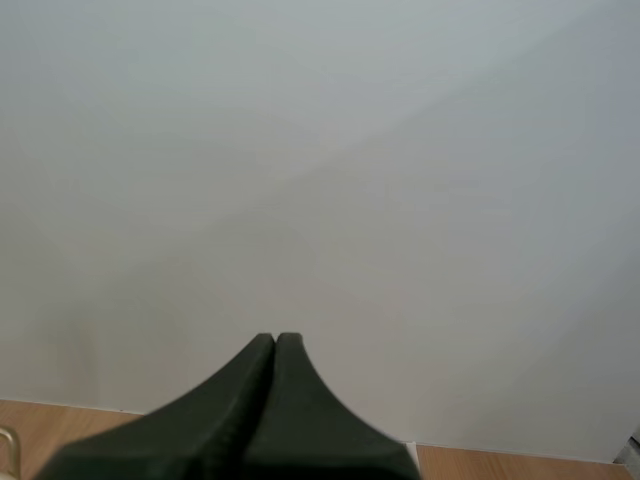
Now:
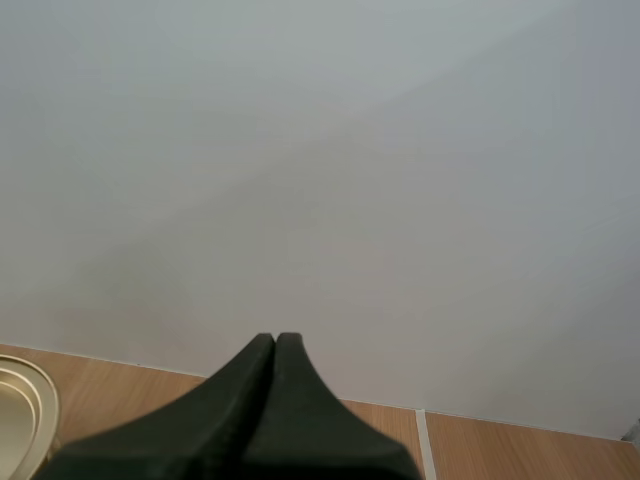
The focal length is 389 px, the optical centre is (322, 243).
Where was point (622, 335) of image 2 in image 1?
[602, 356]
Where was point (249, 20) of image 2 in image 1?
[224, 71]
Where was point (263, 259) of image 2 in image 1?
[245, 298]
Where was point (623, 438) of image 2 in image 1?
[615, 461]
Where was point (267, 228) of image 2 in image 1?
[248, 267]
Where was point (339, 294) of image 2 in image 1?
[323, 329]
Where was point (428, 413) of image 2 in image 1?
[419, 446]
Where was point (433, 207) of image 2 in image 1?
[410, 240]
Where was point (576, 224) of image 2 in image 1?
[547, 251]
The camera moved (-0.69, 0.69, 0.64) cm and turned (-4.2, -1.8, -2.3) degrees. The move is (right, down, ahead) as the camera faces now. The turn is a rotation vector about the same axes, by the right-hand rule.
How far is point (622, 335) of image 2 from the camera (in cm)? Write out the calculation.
In image 1: (602, 356)
Lens distortion: small
Without the rotation = (602, 356) rotated by (4.2, 1.8, 2.3) degrees = (611, 339)
Shift in x = 611 - 622 = -11 px
Pixels from centre = 611 - 322 = 289 px
Depth = (focal length * move right - pixels from centre * move ahead) / shift = (389 * (-0.69) - 289 * 0.64) / (-11) = (-268.41 - 184.96) / (-11) = -453.37 / (-11) = 41.2 cm
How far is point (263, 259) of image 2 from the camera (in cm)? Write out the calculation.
In image 1: (245, 298)
Lens distortion: small
Without the rotation = (245, 298) rotated by (4.2, 1.8, 2.3) degrees = (257, 266)
Shift in y = 266 - 259 = 7 px, too small to triangulate
Depth by eye ~ 38.4 cm
